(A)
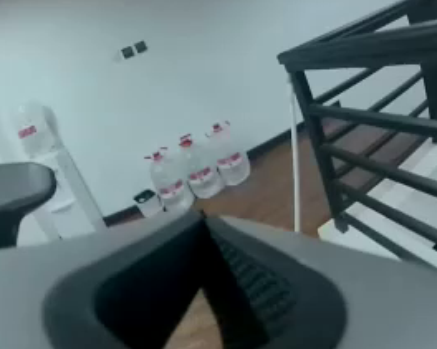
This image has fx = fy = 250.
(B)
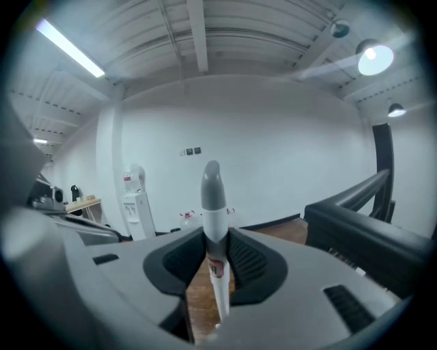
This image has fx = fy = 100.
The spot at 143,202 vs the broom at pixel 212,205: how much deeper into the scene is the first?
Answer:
4.2 feet
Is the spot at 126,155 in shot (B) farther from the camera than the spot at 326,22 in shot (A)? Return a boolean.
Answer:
false
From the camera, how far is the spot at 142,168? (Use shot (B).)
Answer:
4.8 feet
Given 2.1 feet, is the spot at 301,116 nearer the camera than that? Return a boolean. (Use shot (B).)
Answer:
false
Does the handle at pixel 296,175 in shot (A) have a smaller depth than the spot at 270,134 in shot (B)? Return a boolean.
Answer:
true
